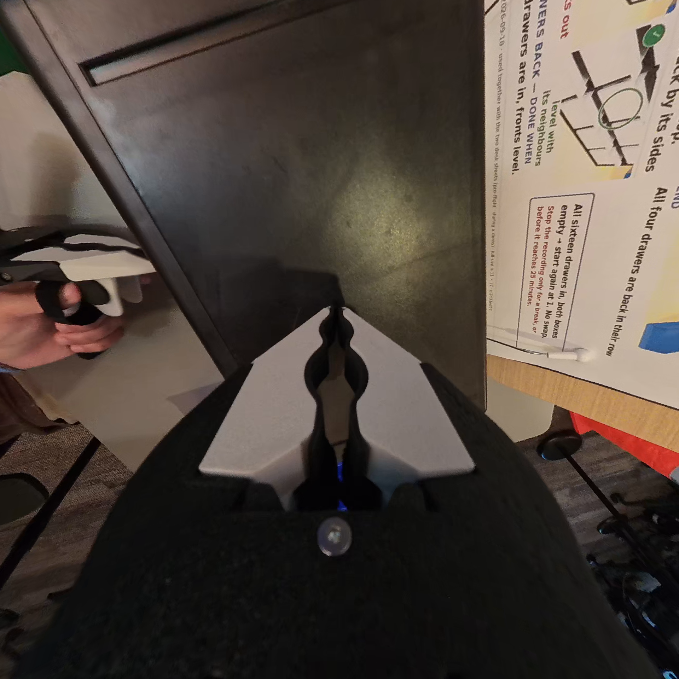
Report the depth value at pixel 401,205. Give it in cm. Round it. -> That's 13 centimeters.
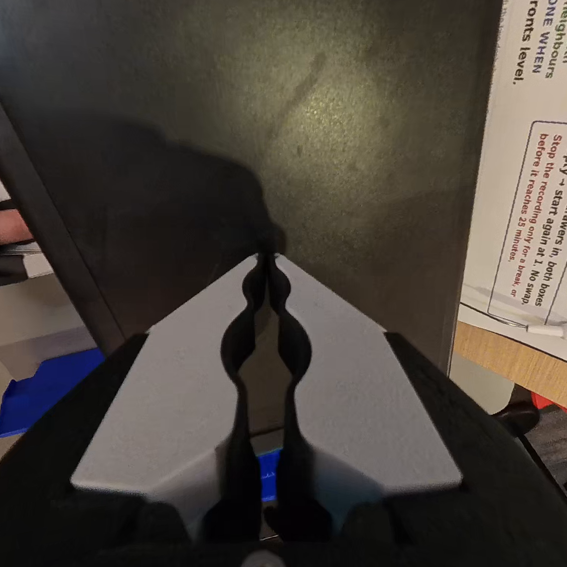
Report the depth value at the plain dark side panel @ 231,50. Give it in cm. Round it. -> That's 11 centimeters.
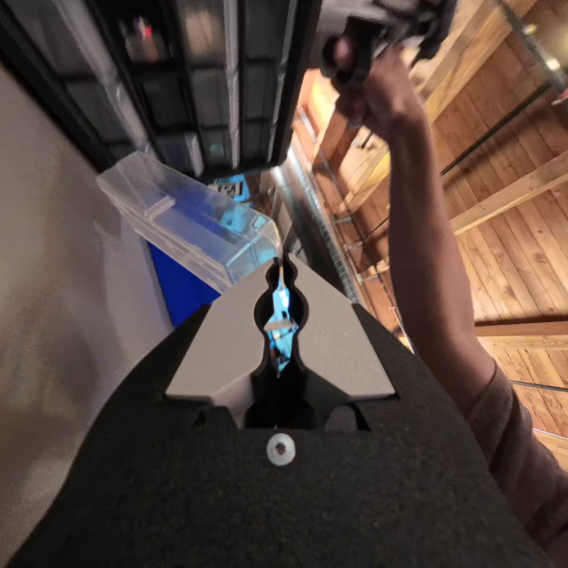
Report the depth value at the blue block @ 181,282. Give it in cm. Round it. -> That's 34 centimeters.
